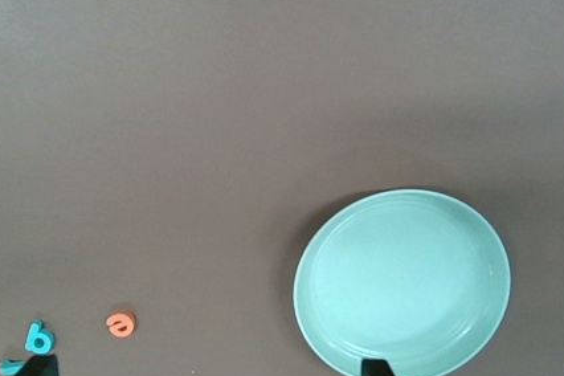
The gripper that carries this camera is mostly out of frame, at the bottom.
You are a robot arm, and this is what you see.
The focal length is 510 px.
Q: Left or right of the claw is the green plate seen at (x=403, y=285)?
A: Right
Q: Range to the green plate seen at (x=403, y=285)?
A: 489 mm
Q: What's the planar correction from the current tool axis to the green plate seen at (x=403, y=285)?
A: Right 162 mm, down 75 mm
